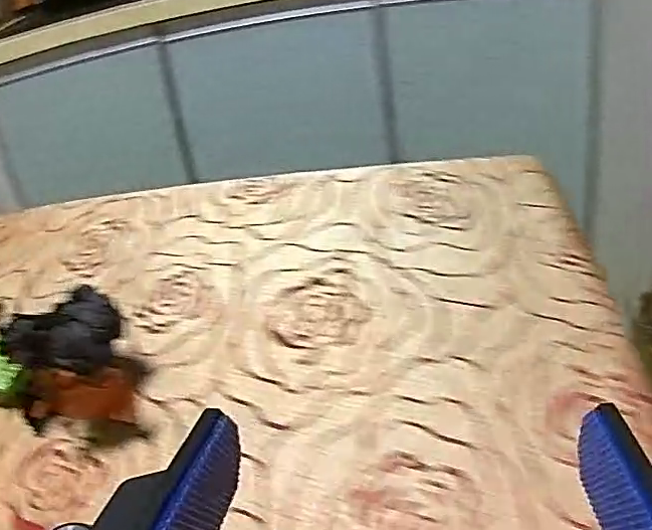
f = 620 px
How far back from the lens is point x=137, y=226 (millimeters)? A rough figure will do. Tell me briefly.
Depth: 477 mm.

How far back from the lens is point x=10, y=75 (millimeters)? A rough figure will do. Tell me briefly.
Depth: 976 mm.

How far back from the lens is point x=216, y=189 (millimeters)? A rough figure will do. Tell me briefly.
Depth: 505 mm.

How far back from the lens is point x=606, y=119 (millimeters)? A rough figure will do. Tell me briefly.
Depth: 995 mm.

How far back from the lens is point x=445, y=248 (millimeters)? A rough figure will do. Tell me briefly.
Depth: 384 mm.

